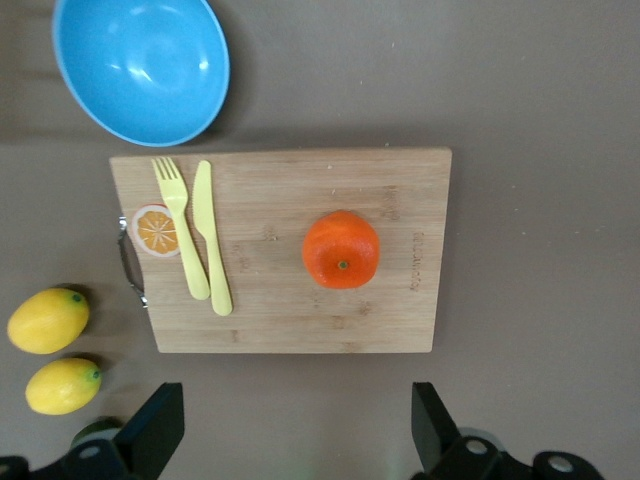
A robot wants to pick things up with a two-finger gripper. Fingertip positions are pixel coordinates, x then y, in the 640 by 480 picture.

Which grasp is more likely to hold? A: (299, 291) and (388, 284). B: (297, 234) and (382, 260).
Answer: B

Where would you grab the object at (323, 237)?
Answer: [[293, 248], [387, 245]]

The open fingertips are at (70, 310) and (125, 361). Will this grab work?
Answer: No

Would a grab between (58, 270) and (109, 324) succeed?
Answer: No

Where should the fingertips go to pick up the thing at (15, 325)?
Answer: [[23, 290], [86, 341]]

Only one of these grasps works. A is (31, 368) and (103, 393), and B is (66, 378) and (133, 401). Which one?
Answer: A

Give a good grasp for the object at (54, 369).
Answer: [[35, 363], [100, 398]]

